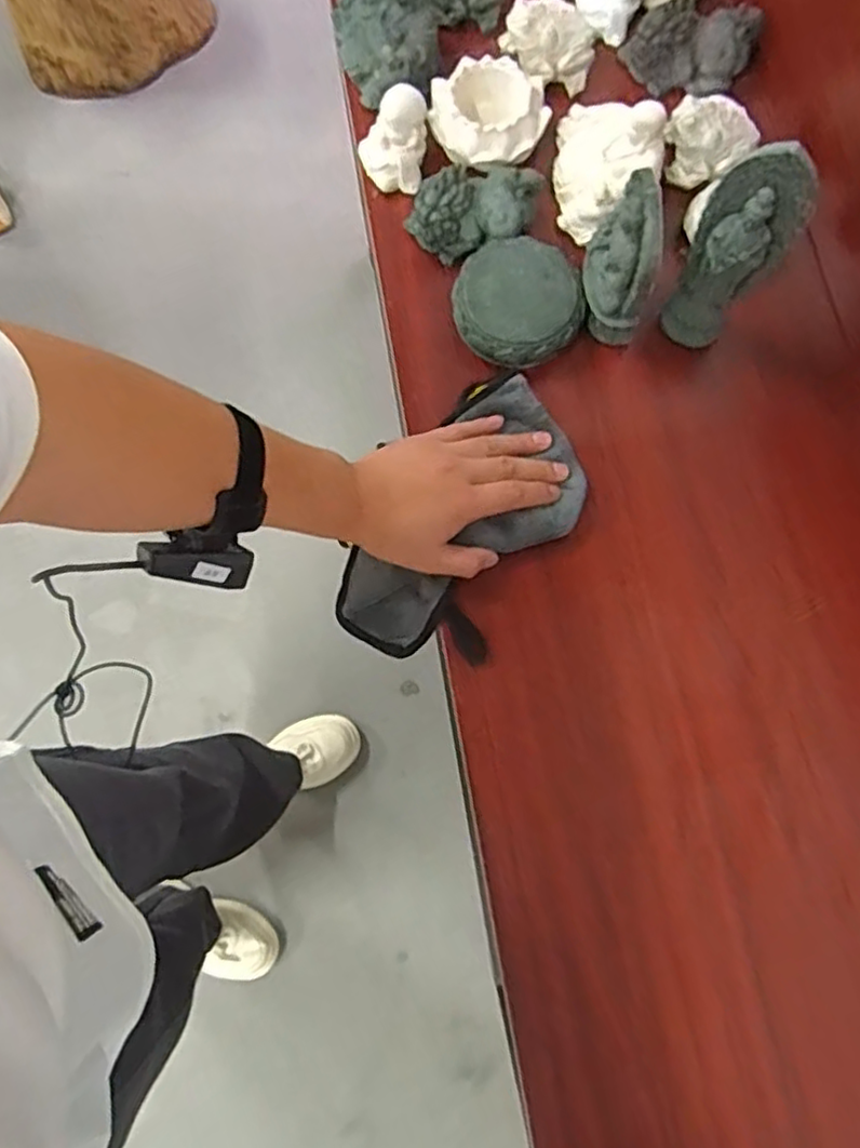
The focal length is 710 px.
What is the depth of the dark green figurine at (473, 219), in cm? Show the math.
Endpoints: (411, 236), (542, 175)
Real span ≈ 12.8 cm
Span in pixels = √((542 - 411)² + (236 - 175)²) = 145 px
Distance from the camera = focal length · real span / span in pixels = 710 · 12.8 / 145 = 62.7 cm
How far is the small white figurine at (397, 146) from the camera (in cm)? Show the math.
Endpoints: (403, 83), (384, 194)
Real span ≈ 10.2 cm
Span in pixels = √((403 - 384)² + (194 - 83)²) = 113 px
Distance from the camera = focal length · real span / span in pixels = 710 · 10.2 / 113 = 64.1 cm
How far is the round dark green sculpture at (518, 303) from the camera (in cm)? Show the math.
Endpoints: (450, 302), (585, 302)
Real span ≈ 11.6 cm
Span in pixels = 585 - 450 = 135 px
Distance from the camera = focal length · real span / span in pixels = 710 · 11.6 / 135 = 61.0 cm
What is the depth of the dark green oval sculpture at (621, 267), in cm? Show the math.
Endpoints: (652, 171), (593, 338)
Real span ≈ 14.4 cm
Span in pixels = √((652 - 593)² + (338 - 171)²) = 177 px
Distance from the camera = focal length · real span / span in pixels = 710 · 14.4 / 177 = 57.8 cm
